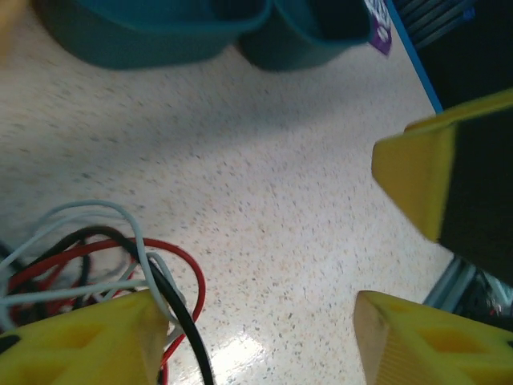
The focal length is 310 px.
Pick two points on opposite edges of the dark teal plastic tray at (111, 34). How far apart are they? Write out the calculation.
Actual size ≈ 12.5 cm
Edges: (50, 34), (240, 34)
Size in pixels = 240 − 50 = 190 px
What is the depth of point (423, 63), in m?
0.608
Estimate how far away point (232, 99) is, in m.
0.284
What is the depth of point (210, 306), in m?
0.218
